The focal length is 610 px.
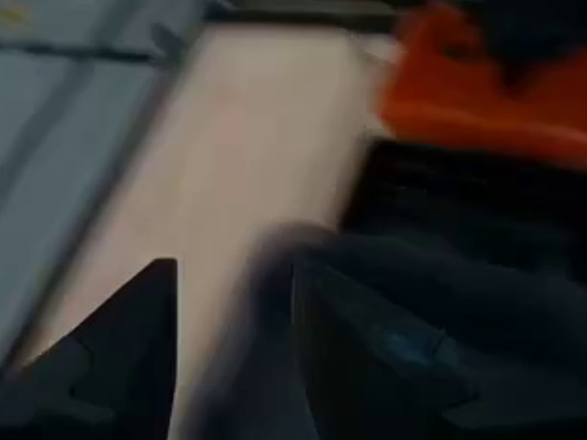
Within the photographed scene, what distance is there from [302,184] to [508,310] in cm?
39.2

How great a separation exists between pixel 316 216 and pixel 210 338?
172mm

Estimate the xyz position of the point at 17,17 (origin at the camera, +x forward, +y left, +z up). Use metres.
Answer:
(2.448, 1.189, 0.875)

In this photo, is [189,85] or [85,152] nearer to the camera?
[189,85]

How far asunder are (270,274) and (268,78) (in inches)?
19.41

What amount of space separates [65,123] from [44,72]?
1.110 feet

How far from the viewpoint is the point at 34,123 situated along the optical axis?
6.707 feet

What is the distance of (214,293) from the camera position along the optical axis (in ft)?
2.047

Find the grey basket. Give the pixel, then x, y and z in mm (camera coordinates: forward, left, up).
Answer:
[487, 335], at (326, -94, -56)

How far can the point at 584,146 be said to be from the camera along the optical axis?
41.0 centimetres

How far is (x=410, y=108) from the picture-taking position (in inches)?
17.28

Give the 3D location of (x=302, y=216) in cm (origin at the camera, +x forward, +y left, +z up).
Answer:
(66.5, -0.7, 0.5)

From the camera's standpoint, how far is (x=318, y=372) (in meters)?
0.096

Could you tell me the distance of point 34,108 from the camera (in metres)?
2.091

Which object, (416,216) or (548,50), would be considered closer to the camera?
(548,50)

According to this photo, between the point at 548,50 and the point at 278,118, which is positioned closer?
the point at 548,50

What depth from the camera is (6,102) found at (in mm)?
2135

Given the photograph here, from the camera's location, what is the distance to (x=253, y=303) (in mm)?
353
